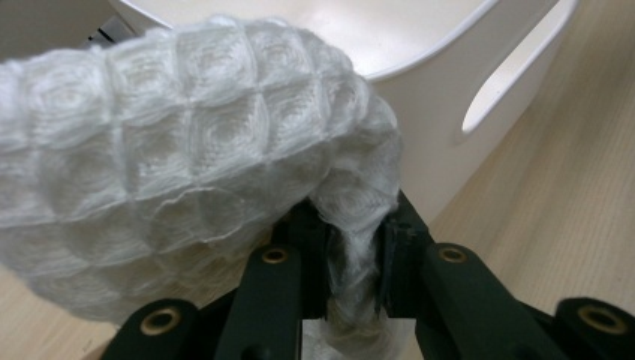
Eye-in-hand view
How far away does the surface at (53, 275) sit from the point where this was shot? Roughly 66 mm.
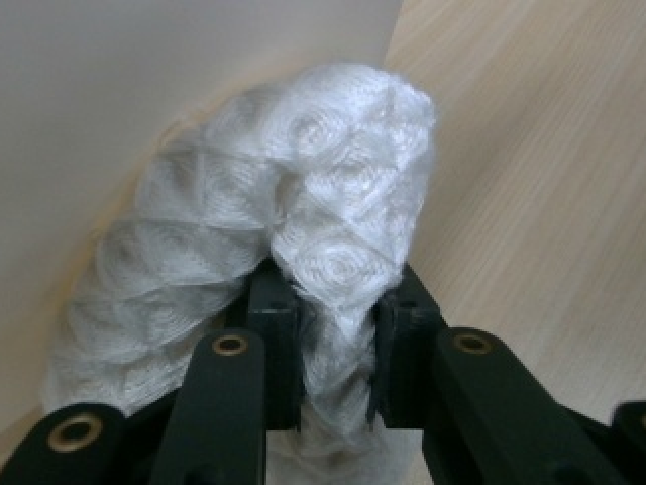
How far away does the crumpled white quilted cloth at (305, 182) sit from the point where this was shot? Roughly 82 mm.
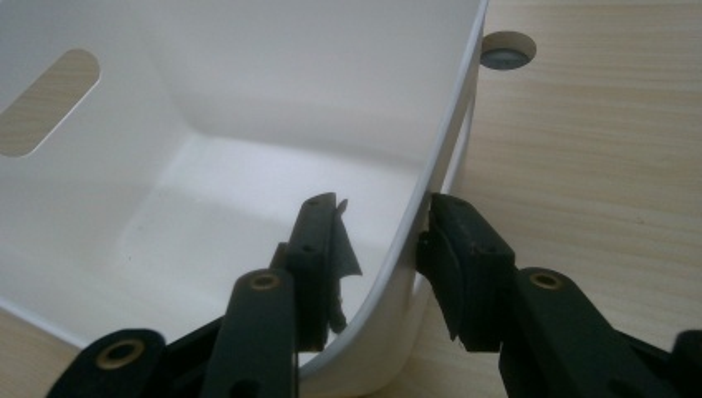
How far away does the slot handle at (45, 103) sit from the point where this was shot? Roughly 409 mm.
